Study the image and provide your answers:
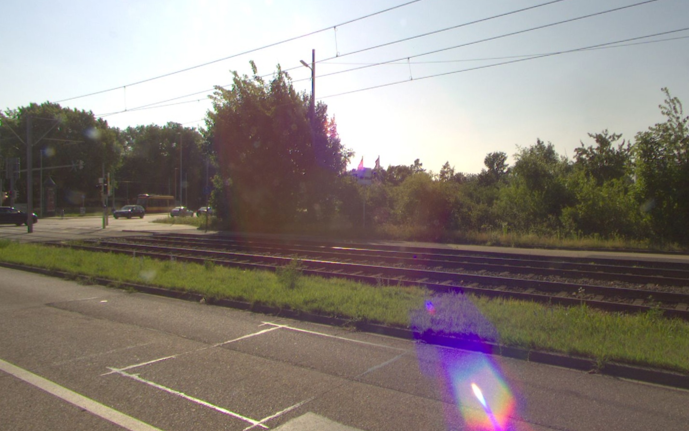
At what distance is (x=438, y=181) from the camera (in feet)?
91.2

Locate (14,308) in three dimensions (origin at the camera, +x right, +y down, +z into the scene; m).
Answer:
(-5.04, 1.36, 7.83)

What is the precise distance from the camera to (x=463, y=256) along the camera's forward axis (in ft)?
47.7

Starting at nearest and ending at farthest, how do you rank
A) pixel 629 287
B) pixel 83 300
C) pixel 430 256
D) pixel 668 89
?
1. pixel 83 300
2. pixel 629 287
3. pixel 430 256
4. pixel 668 89

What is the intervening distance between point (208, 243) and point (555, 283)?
57.1 ft

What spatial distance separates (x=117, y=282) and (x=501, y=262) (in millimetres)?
9905

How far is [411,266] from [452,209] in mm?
11248

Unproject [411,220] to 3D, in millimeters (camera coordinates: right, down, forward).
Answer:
(3504, 219, 24644)

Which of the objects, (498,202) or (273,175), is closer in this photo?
(498,202)

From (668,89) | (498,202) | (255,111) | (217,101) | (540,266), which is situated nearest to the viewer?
(540,266)

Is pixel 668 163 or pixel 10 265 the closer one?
pixel 10 265

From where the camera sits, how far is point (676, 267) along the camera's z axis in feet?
38.2

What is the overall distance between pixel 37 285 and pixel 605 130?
39.2 m

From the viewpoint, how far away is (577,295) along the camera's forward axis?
8.77 meters

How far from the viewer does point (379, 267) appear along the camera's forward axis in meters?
13.4

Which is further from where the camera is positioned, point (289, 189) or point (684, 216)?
point (289, 189)

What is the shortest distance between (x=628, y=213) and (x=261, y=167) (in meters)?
22.3

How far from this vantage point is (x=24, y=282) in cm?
1030

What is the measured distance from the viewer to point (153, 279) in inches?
383

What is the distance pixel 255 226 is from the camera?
32.1 meters

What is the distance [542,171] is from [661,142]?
7.30 m

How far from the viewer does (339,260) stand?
14.8 m

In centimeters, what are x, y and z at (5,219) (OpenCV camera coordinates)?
(-2808, 31, 4233)
